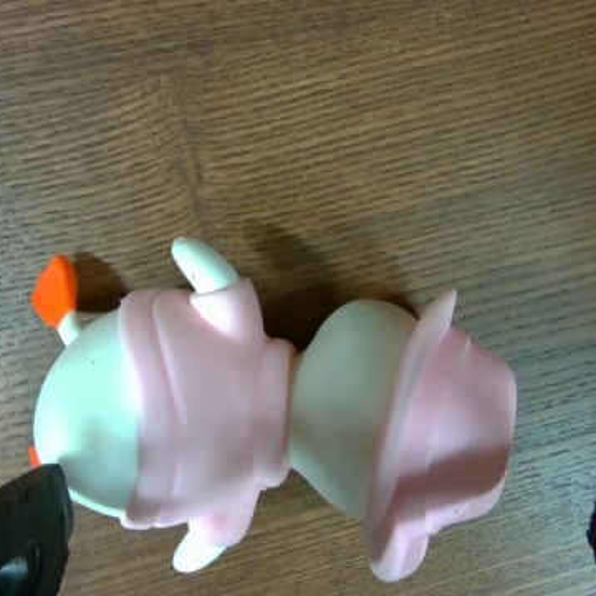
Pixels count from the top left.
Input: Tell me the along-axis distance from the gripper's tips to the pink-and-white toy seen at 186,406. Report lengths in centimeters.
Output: The pink-and-white toy seen at 186,406 is 1.7 centimeters ahead.
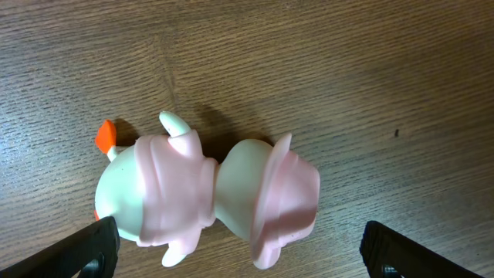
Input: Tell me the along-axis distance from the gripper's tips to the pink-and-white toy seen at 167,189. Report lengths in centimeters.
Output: The pink-and-white toy seen at 167,189 is 1.8 centimeters ahead.
